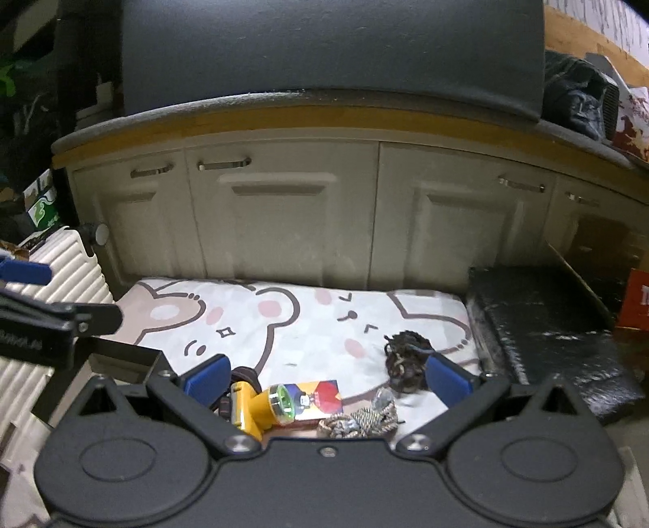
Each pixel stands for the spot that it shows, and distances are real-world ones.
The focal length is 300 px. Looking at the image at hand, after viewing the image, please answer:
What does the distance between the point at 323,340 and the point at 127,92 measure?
0.578 m

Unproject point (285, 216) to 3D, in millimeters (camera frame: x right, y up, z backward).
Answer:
(-82, 121, -540)

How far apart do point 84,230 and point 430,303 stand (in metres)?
0.716

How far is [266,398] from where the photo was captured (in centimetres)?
32.2

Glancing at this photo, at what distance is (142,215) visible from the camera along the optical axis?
556 millimetres

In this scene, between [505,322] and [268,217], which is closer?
[505,322]

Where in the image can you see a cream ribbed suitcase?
[61, 264]

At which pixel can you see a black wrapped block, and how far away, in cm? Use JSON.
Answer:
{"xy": [543, 325], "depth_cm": 39.0}

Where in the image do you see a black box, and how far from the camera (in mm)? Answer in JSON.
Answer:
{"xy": [130, 358], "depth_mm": 387}

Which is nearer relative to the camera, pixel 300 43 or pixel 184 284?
pixel 300 43

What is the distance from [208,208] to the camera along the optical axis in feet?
1.777

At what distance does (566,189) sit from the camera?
43.7cm

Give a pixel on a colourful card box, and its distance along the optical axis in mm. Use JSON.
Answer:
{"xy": [323, 395], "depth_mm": 378}

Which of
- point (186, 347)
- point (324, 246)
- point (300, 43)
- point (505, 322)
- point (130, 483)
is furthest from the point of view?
point (324, 246)

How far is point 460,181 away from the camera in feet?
1.539

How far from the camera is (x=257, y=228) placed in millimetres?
560

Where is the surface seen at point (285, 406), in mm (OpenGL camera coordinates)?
(-52, -142, -326)

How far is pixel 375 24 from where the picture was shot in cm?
30.7

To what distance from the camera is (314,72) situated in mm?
360

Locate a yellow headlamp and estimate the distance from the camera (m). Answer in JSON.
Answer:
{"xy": [253, 407], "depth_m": 0.325}

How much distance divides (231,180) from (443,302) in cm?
45.9

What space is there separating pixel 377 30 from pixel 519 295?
48.2cm
